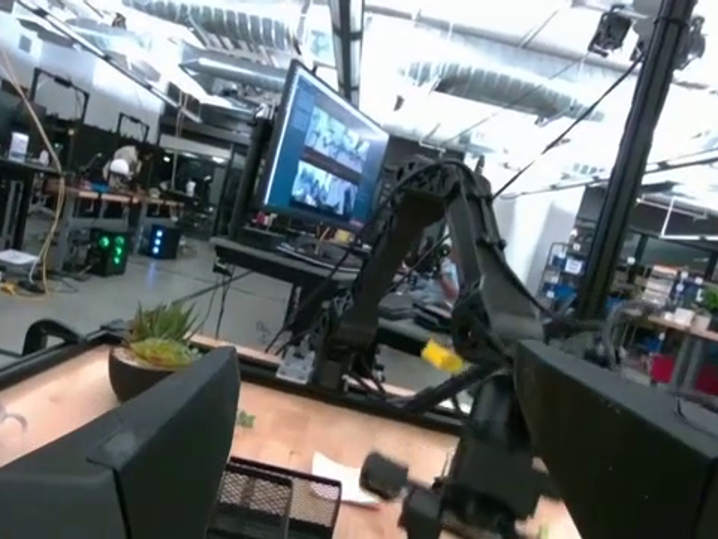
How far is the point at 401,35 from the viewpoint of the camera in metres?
4.236

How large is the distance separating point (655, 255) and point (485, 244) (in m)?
5.598

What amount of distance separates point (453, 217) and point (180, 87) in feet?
17.492

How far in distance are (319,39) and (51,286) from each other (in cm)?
314.8

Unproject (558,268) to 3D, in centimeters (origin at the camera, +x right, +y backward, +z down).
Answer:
(190.5, -477.0, -0.5)

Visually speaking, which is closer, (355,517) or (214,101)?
(355,517)

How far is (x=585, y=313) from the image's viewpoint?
0.754m

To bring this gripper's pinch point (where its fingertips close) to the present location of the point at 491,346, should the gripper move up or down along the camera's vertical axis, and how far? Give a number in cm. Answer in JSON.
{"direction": "down", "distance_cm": 4.5}

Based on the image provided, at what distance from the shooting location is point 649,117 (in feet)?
2.441

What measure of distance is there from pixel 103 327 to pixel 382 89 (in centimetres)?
445.7

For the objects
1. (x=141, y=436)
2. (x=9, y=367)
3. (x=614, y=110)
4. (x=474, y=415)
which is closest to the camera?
(x=141, y=436)

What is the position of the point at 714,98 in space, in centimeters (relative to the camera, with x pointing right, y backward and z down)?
(281.0, -401.3, -135.9)

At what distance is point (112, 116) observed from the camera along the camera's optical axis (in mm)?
4963

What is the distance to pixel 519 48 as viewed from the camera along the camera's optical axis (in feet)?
13.505

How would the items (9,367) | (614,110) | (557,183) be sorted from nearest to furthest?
1. (9,367)
2. (614,110)
3. (557,183)

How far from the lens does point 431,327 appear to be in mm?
1257

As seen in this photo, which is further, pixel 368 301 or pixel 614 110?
pixel 614 110

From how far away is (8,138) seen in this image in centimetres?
344.1

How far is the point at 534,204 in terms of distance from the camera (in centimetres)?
483.5

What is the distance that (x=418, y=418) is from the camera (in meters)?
0.759

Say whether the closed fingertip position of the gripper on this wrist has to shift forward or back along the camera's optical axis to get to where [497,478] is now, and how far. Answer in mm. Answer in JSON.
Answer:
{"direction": "forward", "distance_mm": 242}

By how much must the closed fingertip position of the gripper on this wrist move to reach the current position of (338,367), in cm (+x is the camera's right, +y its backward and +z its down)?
(-3.7, -66.1, 13.6)

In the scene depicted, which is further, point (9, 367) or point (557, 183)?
point (557, 183)

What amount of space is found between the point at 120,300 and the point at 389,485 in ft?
13.478

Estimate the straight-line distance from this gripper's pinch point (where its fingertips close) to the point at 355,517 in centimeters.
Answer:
42.1

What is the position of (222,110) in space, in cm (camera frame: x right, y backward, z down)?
(-151.5, -525.5, -175.3)

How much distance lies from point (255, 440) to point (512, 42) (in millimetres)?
4311
